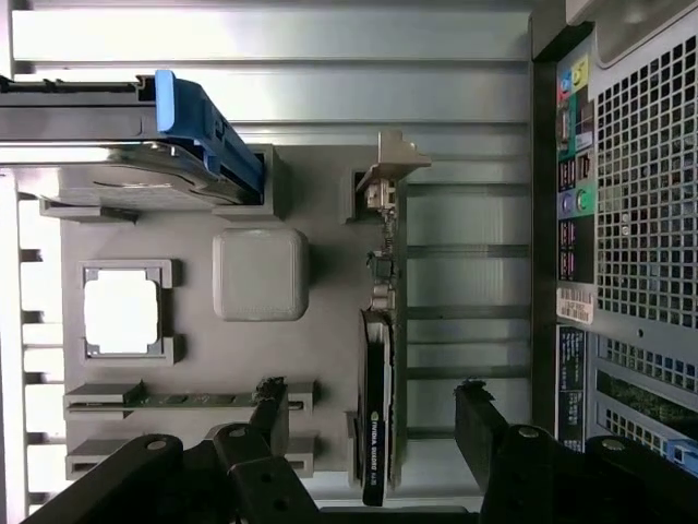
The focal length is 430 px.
- How far is pixel [351, 141] from me, looking through this camera (centimeters)? Round it. Return JSON.
- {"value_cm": 28}
- How far is the gpu at pixel [377, 348] from me, looking through this camera (centimeters)? Round it. Return JSON.
- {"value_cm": 20}
- How far is pixel [561, 60] from me, looking through this camera (centimeters)? Round it. Return JSON.
- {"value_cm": 25}
- How far is pixel [378, 265] from me, looking through this camera (centimeters)? Round it. Return JSON.
- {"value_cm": 20}
- How far is pixel [348, 124] from me, looking through this camera (centimeters)? Round it. Return JSON.
- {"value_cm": 27}
